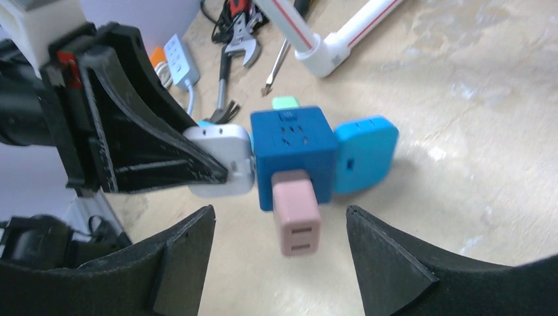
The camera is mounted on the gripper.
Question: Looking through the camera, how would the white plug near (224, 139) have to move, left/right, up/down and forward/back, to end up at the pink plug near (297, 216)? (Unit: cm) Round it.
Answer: 5 centimeters to the right, 5 centimeters down, 4 centimeters back

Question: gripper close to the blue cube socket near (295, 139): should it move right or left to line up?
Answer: right

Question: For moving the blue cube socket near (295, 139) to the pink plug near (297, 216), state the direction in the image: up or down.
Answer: down

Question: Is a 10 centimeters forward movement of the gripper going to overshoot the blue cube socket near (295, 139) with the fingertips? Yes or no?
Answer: yes

